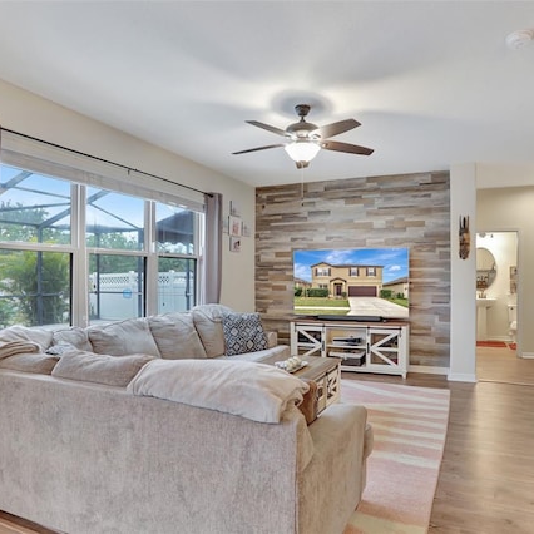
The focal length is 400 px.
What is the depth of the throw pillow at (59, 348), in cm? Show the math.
Endpoints: (46, 354), (71, 343)
True size ≈ 17.3 cm
Size in the image = √((71 - 46)² + (354 - 343)²) = 27 px
Depth = focal length · true size / size in the image = 400 · 17.3 / 27 = 256.3 cm
